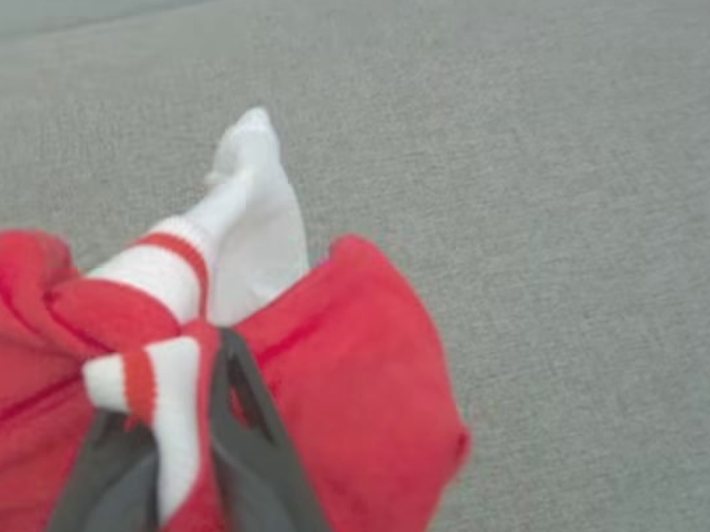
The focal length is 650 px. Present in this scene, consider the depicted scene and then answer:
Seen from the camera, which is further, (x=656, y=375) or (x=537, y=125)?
(x=537, y=125)

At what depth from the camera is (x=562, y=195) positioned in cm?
31.9

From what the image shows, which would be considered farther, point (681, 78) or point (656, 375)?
point (681, 78)

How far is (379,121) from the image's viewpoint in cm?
33.2

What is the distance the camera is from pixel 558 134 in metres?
0.338

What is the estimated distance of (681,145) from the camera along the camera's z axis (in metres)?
0.343

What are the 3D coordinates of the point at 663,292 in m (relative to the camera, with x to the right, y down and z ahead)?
(0.125, 0.012, 0.302)

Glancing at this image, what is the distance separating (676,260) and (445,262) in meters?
0.097

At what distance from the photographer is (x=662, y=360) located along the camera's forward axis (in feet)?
0.941

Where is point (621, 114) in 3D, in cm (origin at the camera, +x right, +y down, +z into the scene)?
(12.4, -7.2, 34.9)

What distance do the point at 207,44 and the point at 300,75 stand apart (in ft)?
0.189

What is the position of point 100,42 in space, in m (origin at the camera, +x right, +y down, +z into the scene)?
(-0.143, -0.128, 0.353)

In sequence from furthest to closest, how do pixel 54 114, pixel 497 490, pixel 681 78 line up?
1. pixel 681 78
2. pixel 54 114
3. pixel 497 490

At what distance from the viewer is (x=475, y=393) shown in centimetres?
27.0

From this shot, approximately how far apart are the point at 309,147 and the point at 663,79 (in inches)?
7.13

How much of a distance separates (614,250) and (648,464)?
91 mm

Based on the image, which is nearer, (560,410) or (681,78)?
(560,410)

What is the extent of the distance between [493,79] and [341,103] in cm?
7.8

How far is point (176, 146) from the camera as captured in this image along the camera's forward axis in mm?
312

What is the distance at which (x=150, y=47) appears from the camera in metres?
0.351

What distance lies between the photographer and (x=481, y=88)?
0.350 metres

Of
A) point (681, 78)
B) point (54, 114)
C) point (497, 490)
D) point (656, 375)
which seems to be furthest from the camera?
point (681, 78)

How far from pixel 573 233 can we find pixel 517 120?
0.066 m
